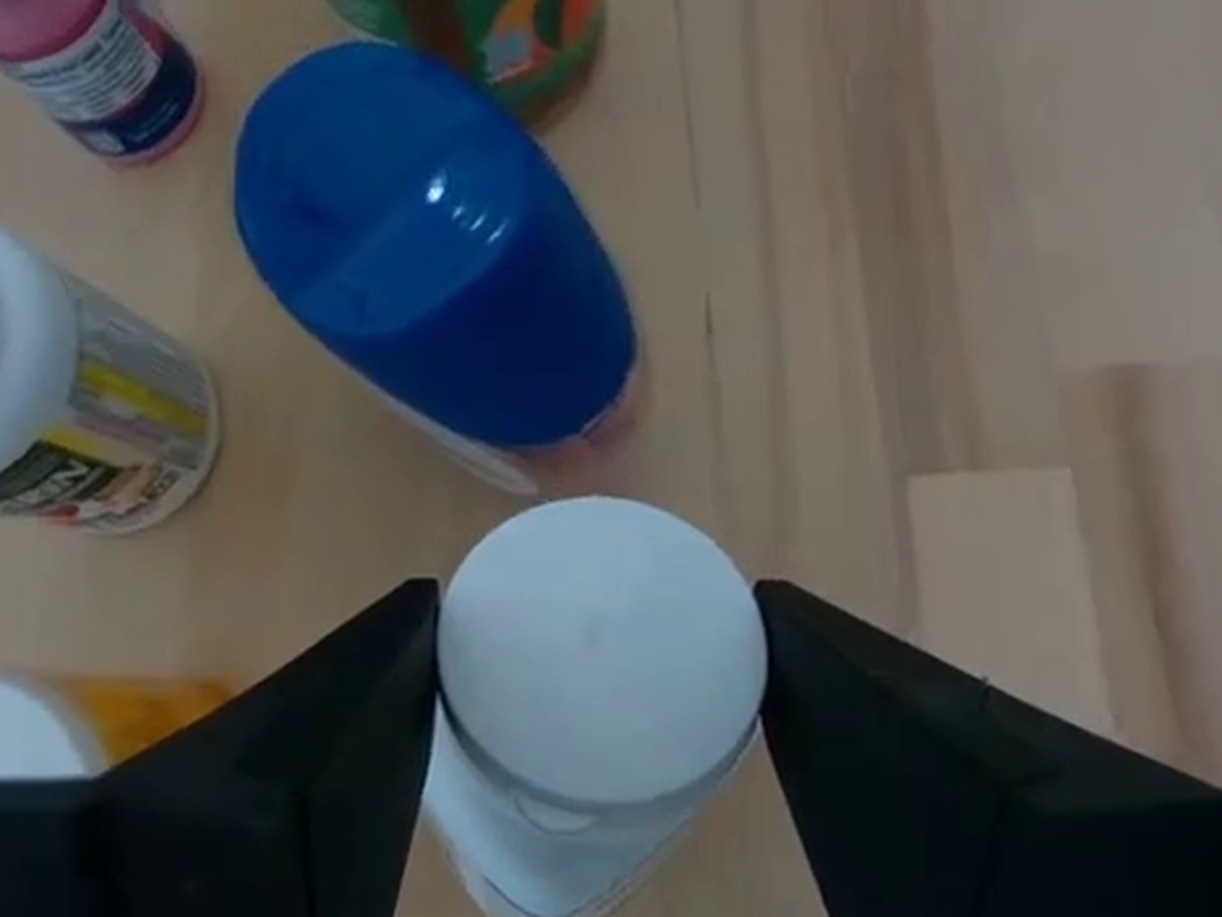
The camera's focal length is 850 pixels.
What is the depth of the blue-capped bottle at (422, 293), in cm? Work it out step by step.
True size: about 3.7 cm
Edges: (351, 365), (552, 163)
Size in pixels = sqrt((552 - 351)^2 + (365 - 163)^2) = 285 px
Distance = focal length * true size / size in pixels = 850 * 3.7 / 285 = 11.0 cm
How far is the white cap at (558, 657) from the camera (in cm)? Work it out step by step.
True size: about 3.7 cm
Edges: (439, 672), (760, 632)
Size in pixels = sqrt((760 - 439)^2 + (672 - 632)^2) = 323 px
Distance = focal length * true size / size in pixels = 850 * 3.7 / 323 = 9.7 cm
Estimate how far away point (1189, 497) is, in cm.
21.6
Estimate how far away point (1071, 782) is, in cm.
5.9
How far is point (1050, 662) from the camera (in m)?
0.213
